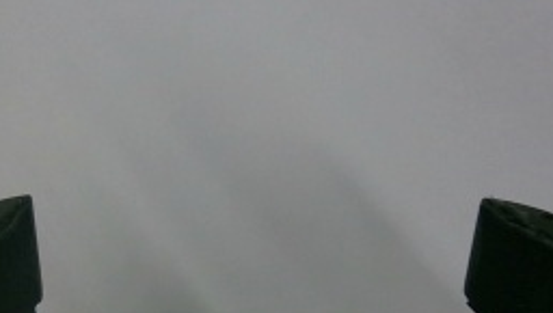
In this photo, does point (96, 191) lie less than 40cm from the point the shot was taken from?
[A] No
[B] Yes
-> [B] Yes
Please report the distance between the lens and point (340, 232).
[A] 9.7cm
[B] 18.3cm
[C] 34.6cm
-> [B] 18.3cm
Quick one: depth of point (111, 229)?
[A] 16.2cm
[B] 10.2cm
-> [A] 16.2cm
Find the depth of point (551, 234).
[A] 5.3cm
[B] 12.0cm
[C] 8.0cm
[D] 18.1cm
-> [C] 8.0cm
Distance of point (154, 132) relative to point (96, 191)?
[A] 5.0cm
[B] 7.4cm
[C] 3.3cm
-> [C] 3.3cm
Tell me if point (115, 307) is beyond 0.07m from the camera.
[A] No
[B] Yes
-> [B] Yes
